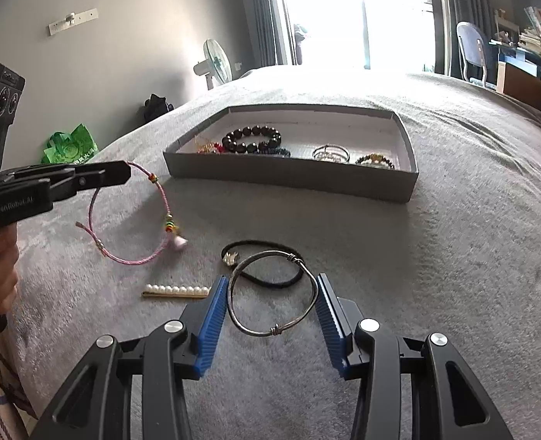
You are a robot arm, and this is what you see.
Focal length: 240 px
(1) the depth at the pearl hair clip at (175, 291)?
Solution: roughly 15.4 cm
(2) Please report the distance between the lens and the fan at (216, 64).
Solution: roughly 150.9 cm
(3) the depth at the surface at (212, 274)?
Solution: roughly 17.0 cm
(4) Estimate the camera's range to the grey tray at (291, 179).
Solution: roughly 23.6 cm
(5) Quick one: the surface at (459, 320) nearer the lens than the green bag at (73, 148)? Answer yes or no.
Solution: yes
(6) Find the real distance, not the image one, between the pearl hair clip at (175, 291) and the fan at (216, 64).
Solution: roughly 186.5 cm
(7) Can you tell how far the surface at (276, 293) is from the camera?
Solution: roughly 15.3 cm
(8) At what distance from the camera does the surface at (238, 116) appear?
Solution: roughly 40.5 cm
